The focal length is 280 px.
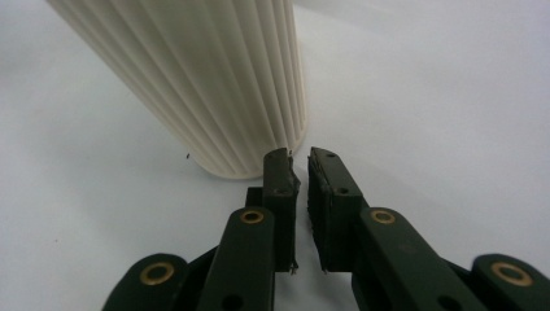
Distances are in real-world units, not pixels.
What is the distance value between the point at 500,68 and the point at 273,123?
0.374 ft

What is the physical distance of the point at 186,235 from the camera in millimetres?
114

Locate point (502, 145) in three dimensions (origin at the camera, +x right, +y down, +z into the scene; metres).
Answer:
(0.090, -0.004, 0.111)

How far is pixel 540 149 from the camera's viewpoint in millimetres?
108

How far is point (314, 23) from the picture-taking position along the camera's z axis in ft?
0.509

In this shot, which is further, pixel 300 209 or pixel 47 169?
pixel 47 169

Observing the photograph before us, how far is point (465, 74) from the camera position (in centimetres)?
12.8

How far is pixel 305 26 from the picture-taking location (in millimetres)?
155

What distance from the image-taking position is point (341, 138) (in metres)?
0.123

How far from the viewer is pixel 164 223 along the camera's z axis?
118 millimetres

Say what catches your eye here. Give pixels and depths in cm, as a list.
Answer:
- ribbed cream bottle [196,78]: 6.2 cm

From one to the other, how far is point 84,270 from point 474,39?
203 mm

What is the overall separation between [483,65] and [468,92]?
1.7 cm

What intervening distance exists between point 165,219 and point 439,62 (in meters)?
0.143

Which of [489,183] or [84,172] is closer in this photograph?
[489,183]

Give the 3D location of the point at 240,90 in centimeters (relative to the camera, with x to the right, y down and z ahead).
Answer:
(-0.8, -1.6, 6.9)

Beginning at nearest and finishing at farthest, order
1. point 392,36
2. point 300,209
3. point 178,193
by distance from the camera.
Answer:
point 300,209
point 178,193
point 392,36

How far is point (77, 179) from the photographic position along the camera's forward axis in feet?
0.441
